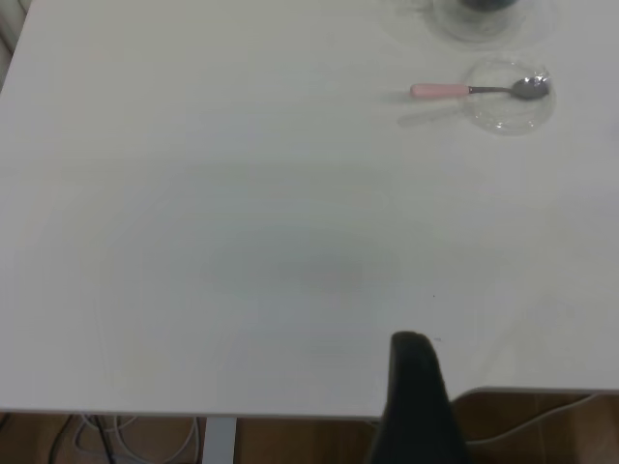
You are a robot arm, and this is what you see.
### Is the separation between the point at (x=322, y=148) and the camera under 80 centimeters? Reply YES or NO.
YES

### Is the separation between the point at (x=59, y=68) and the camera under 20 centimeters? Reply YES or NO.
NO

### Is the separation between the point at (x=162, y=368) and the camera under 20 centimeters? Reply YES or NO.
NO

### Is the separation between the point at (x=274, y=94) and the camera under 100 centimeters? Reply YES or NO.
YES

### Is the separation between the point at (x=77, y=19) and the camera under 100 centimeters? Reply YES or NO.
YES

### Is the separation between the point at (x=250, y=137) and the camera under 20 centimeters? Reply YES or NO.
NO

